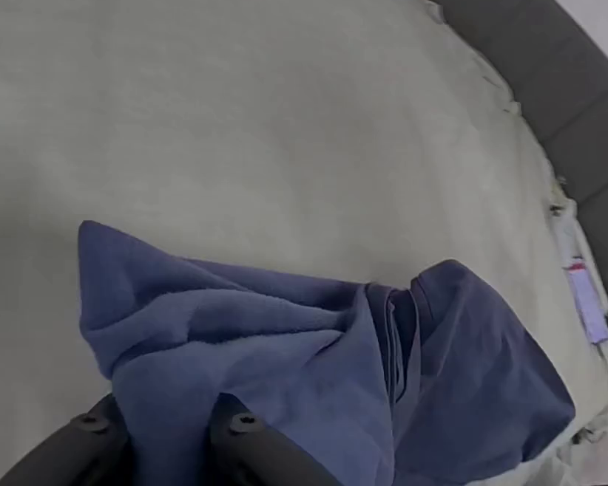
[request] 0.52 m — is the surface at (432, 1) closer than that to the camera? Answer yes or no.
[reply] No.
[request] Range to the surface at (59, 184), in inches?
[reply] 7.5 in.
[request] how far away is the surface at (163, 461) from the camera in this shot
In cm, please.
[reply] 8.3 cm.
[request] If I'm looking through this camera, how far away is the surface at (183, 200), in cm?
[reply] 24.1 cm.
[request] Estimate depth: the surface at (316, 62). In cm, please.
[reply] 43.8 cm.
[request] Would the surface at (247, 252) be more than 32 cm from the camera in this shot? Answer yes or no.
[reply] No.
